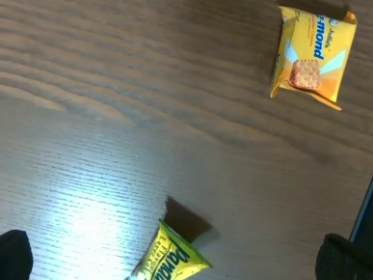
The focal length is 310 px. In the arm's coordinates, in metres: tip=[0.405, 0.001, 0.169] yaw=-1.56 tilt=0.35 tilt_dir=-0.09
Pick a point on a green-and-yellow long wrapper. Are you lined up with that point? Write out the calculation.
Green-and-yellow long wrapper: at (165, 272)
Going straight down, the gripper lands at: (163, 155)
Offset right in the picture ≈ 0.002 m
Offset up in the picture ≈ -0.089 m
Picture right, in the arm's axes = (cos(yaw), sin(yaw)) = (cos(-1.56), sin(-1.56)) = (0.011, -1.000)
Picture up, in the arm's axes = (-sin(yaw), cos(yaw)) = (1.000, 0.011)
Move = offset right × picture right + offset up × picture up = 0.002 × (0.011, -1.000) + (-0.089) × (1.000, 0.011) = (-0.089, -0.003) m
Goal = tip + move = (0.405, 0.001) + (-0.089, -0.003) = (0.316, -0.002) m
Distance to move = √((-0.089)² + (-0.003)²) = 0.089 m
Lined up (within 0.02 m)? 0.089 ≥ 0.02, so no
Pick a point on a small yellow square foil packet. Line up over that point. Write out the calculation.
Small yellow square foil packet: at (314, 53)
Going straight down, the gripper lands at: (163, 155)
Offset right in the picture ≈ 0.114 m
Offset up in the picture ≈ 0.084 m
Picture right, in the arm's axes = (cos(yaw), sin(yaw)) = (cos(-1.56), sin(-1.56)) = (0.011, -1.000)
Picture up, in the arm's axes = (-sin(yaw), cos(yaw)) = (1.000, 0.011)
Move = offset right × picture right + offset up × picture up = 0.114 × (0.011, -1.000) + 0.084 × (1.000, 0.011) = (0.085, -0.113) m
Goal = tip + move = (0.405, 0.001) + (0.085, -0.113) = (0.490, -0.112) m
Distance to move = √(0.085² + (-0.113)²) = 0.141 m
Lined up before moving (within 0.02 m)? 0.141 ≥ 0.02, so no
